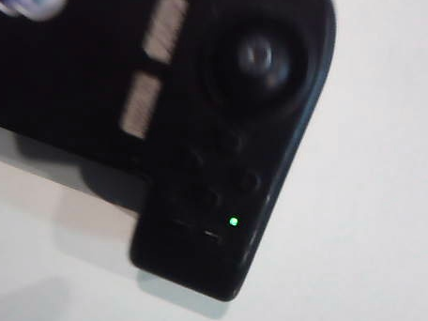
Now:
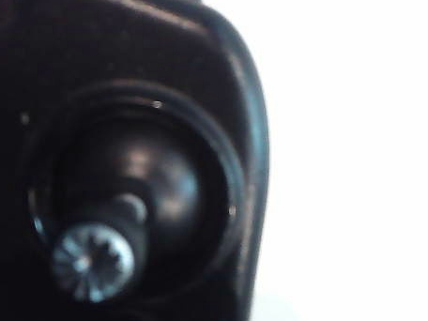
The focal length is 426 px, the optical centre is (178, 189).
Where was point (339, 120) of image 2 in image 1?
[363, 55]
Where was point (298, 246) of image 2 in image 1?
[319, 139]
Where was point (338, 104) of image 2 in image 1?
[364, 45]
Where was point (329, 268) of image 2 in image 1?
[337, 159]
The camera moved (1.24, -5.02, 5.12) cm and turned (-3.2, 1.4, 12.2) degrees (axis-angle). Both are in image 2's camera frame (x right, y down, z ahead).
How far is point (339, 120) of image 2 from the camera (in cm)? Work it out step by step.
In image 1: (363, 55)
Lens distortion: small
With the camera's turn undone = (363, 55) rotated by (3.2, -1.4, -12.2) degrees = (319, -6)
Disparity in y = -6 - 120 = -126 px
Pixels from centre = -6 - 189 = -195 px
Depth = (focal length × move down - pixels from centre × move ahead) / disparity = (426 × (-5.02) - (-195) × 5.12) / (-126) = (-2138.52 - (-998.4)) / (-126) = -1140.12 / (-126) = 9.0 cm
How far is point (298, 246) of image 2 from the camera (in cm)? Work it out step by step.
In image 1: (319, 139)
Lens distortion: small
With the camera's turn undone = (319, 139) rotated by (3.2, -1.4, -12.2) degrees = (293, 88)
Disparity in y = 88 - 246 = -158 px
Pixels from centre = 88 - 189 = -101 px
Depth = (focal length × move down - pixels from centre × move ahead) / disparity = (426 × (-5.02) - (-101) × 5.12) / (-158) = (-2138.52 - (-517.12)) / (-158) = -1621.4 / (-158) = 10.3 cm
